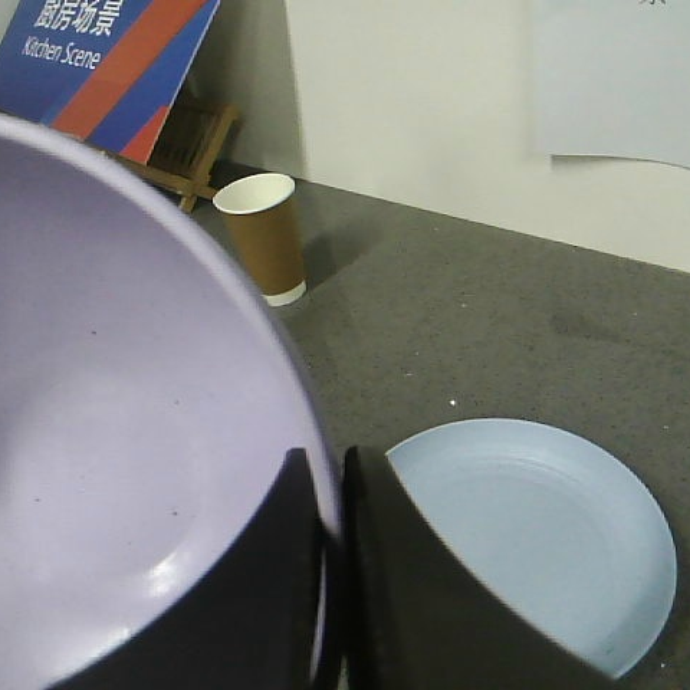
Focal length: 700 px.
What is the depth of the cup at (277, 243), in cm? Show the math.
Actual span: about 14.5 cm
Opposite edges: (247, 177), (301, 295)
Span in the image = sqrt((301 - 247)^2 + (295 - 177)^2) = 130 px
Distance = focal length * actual span / span in the image = 700 * 14.5 / 130 = 78.1 cm
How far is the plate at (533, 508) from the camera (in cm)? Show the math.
Actual span: about 20.6 cm
Opposite edges: (435, 428), (667, 617)
Span in the image = sqrt((667 - 435)^2 + (617 - 428)^2) = 299 px
Distance = focal length * actual span / span in the image = 700 * 20.6 / 299 = 48.2 cm
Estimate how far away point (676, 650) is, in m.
0.43
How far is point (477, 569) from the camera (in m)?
0.49
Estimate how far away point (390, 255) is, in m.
0.85
